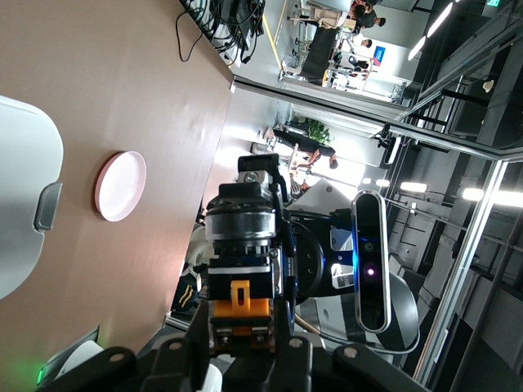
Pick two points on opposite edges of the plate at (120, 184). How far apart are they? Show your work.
Real size ≈ 18.1 cm
Edges: (108, 219), (131, 151)
Size in pixels = √((131 - 108)² + (219 - 151)²) = 72 px
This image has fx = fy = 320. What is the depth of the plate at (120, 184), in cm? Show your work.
Depth = focal length · real size / size in pixels = 320 · 18.1 / 72 = 80.4 cm
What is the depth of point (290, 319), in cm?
14.2
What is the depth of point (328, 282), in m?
0.24
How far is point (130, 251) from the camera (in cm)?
97.3
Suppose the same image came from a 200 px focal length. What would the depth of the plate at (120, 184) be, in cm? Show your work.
Depth = focal length · real size / size in pixels = 200 · 18.1 / 72 = 50.3 cm
